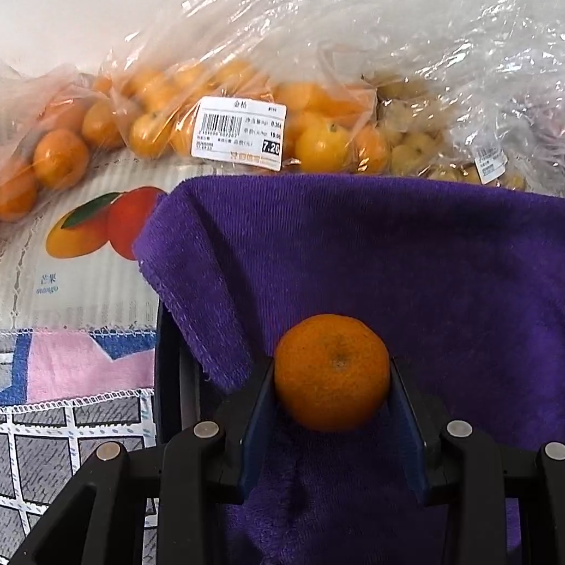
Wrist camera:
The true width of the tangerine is 3.7 centimetres.
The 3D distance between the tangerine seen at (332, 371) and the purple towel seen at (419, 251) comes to 9.6 centimetres.
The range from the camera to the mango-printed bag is 14.6 centimetres.
